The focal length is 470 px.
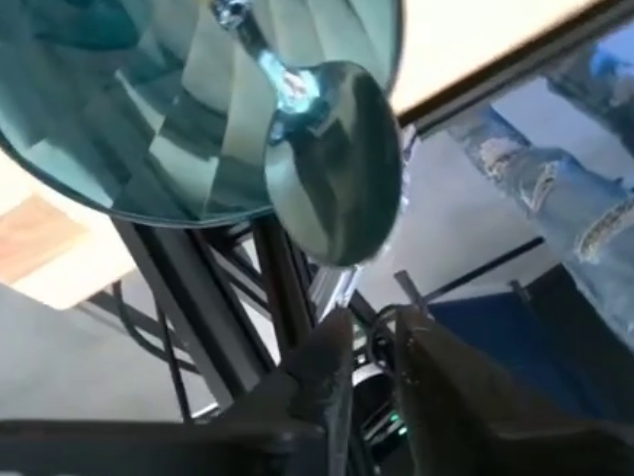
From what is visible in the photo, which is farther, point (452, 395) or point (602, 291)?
point (602, 291)

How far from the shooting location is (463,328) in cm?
207.0

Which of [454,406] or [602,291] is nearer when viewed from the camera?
[454,406]

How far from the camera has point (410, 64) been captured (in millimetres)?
299

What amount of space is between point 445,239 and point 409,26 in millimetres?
1664

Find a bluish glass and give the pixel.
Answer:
(119, 93)

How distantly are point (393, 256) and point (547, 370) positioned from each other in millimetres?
782

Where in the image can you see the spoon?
(335, 165)

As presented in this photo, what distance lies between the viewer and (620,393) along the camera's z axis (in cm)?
173.6

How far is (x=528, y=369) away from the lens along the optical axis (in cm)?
188.7

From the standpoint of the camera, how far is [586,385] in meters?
1.841

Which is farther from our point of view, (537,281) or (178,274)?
(537,281)

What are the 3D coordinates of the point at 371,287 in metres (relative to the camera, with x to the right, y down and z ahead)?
(0.229, 0.207, 1.971)

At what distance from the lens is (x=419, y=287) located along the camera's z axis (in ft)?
6.821

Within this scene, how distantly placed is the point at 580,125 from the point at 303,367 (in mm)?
1664

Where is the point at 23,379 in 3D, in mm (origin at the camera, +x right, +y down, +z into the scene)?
(-1148, 553, 1849)

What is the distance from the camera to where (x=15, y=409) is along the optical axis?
6.527 ft

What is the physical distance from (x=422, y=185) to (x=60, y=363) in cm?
152.9

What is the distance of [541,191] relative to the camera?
2.656ft
